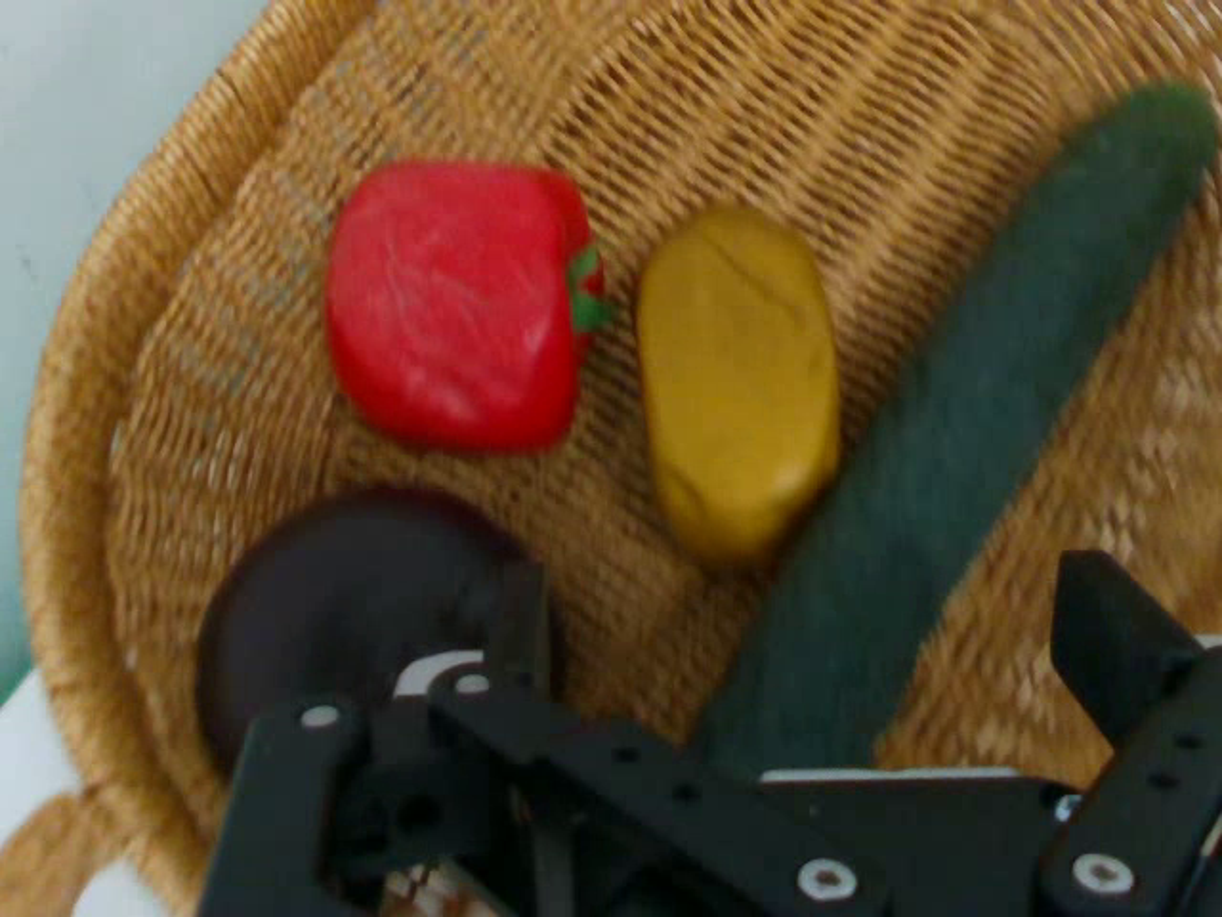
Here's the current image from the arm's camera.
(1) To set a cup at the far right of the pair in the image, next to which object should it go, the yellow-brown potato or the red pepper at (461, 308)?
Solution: the yellow-brown potato
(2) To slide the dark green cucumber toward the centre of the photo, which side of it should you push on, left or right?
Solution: right
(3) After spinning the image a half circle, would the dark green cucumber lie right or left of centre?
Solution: left
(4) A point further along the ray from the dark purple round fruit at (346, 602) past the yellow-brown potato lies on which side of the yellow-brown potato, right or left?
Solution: right
